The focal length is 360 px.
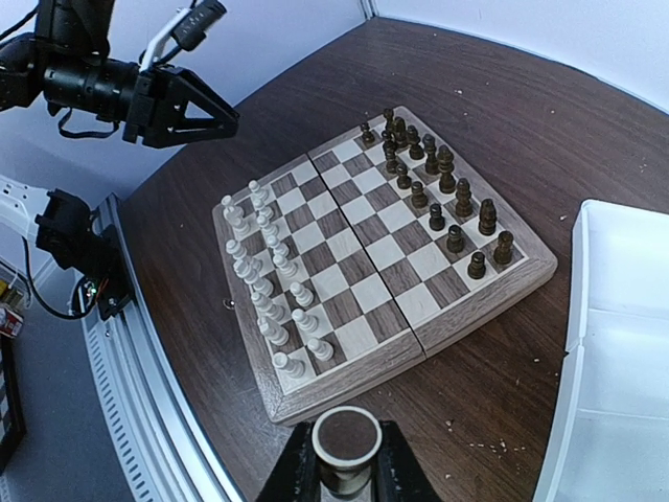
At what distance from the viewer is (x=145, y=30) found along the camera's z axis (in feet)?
1.59

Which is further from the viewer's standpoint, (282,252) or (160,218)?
(160,218)

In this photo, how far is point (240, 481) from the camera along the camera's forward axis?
270 millimetres

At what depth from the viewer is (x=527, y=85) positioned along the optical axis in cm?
43.4

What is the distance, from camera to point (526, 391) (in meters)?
0.24

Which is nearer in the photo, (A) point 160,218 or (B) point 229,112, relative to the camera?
(B) point 229,112

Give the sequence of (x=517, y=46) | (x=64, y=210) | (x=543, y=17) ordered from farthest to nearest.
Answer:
(x=517, y=46), (x=543, y=17), (x=64, y=210)

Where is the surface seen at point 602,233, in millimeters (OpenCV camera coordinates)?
(254, -14, 277)

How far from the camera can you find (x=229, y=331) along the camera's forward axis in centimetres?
36.4

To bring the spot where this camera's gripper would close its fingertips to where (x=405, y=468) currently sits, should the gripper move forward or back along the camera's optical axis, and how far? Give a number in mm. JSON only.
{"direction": "back", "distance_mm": 26}

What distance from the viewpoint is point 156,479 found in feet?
0.94

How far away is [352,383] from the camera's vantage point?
0.889 ft

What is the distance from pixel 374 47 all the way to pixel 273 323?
56.4cm

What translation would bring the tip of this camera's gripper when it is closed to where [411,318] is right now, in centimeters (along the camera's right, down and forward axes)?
(5.8, 0.4, 19.4)

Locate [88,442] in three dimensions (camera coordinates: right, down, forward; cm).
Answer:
(-32.4, 25.1, 32.9)

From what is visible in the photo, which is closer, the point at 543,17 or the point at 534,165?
the point at 534,165

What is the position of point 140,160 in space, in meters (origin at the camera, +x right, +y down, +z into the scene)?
(-0.399, -0.175, 0.621)

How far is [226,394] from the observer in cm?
32.3

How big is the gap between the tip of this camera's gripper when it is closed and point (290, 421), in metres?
0.21

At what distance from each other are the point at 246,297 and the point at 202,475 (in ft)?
0.62

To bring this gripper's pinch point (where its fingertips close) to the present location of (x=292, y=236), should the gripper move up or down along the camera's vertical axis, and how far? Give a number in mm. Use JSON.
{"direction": "up", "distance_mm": 66}

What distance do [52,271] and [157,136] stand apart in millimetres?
537

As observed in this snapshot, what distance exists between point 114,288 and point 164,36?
1.191 ft

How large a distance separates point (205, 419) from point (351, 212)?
0.863 feet

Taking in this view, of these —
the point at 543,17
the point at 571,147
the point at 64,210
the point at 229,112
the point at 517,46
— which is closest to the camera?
the point at 229,112

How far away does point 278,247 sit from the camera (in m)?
0.35

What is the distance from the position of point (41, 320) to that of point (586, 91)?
996 millimetres
